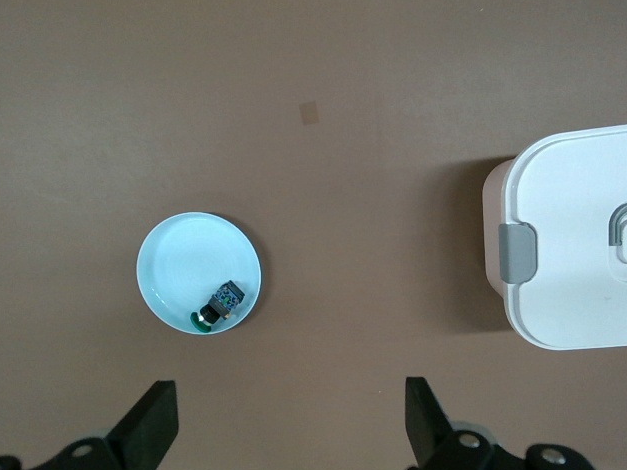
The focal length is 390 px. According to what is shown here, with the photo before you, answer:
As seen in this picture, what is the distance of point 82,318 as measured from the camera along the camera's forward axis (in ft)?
1.998

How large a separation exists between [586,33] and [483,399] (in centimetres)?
53.9

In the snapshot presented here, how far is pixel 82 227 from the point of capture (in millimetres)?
587

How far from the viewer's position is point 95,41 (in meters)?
0.545

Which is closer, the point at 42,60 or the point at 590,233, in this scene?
the point at 590,233

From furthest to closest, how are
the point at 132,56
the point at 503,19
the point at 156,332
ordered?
the point at 156,332 → the point at 132,56 → the point at 503,19

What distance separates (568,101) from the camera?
52.2cm

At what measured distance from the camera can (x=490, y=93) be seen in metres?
0.526

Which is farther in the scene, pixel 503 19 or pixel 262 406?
pixel 262 406

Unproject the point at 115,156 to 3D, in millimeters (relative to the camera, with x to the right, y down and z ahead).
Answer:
(-289, -115, 568)

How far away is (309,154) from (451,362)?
1.247 ft

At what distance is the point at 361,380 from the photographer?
0.599 meters

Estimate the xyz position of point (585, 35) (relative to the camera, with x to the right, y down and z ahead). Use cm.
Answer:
(36.1, -26.5, 51.0)

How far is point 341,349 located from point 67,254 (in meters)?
0.445

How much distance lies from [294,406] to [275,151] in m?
0.397

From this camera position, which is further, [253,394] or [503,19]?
[253,394]

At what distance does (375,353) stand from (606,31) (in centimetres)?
54.3

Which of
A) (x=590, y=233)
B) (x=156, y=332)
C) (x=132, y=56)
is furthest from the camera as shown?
(x=156, y=332)

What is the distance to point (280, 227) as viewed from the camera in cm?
57.1

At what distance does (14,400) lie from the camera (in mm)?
637

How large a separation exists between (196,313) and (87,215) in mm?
221

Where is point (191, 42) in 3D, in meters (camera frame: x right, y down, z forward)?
(-0.169, -0.266, 0.538)

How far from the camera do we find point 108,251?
590 mm
